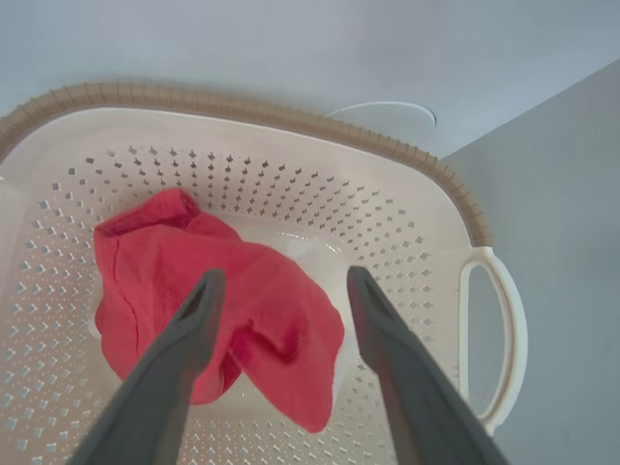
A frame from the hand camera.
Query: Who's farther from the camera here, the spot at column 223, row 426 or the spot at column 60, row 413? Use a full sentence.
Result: Of the spot at column 223, row 426 and the spot at column 60, row 413, the camera is farther from the spot at column 223, row 426.
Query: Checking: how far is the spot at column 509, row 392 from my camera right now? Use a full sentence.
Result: The camera is separated from the spot at column 509, row 392 by 15.6 cm.
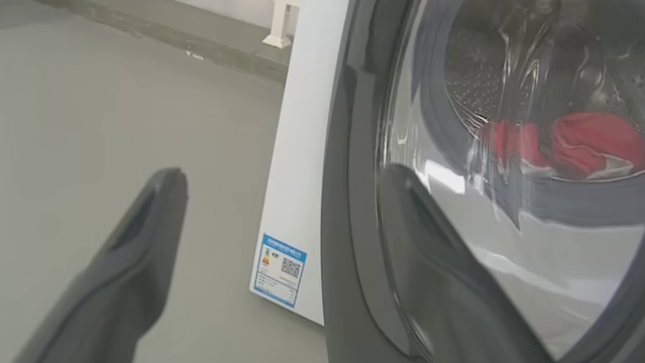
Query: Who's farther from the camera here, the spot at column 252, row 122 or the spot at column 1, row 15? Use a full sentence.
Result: Of the spot at column 252, row 122 and the spot at column 1, row 15, the camera is farther from the spot at column 1, row 15.
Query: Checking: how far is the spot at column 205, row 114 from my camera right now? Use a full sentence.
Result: The camera is separated from the spot at column 205, row 114 by 112.1 cm.
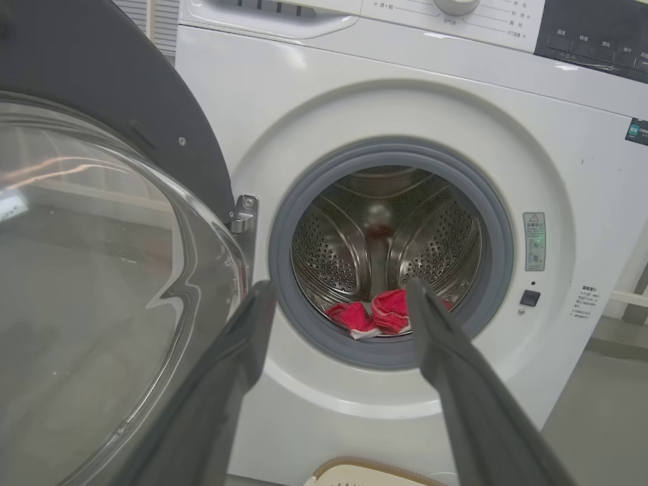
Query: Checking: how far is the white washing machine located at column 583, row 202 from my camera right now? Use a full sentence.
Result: The camera is separated from the white washing machine located at column 583, row 202 by 37.0 cm.
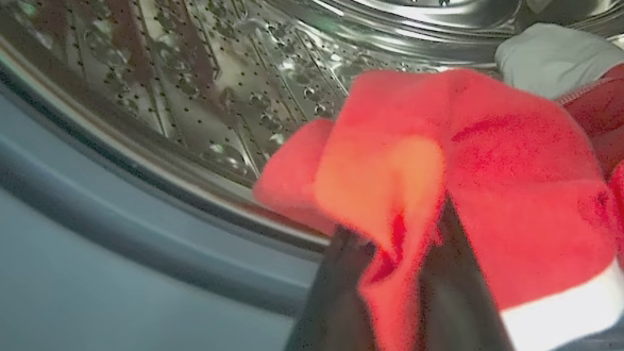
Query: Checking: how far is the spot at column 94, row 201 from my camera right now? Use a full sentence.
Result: The camera is separated from the spot at column 94, row 201 by 17.6 cm.
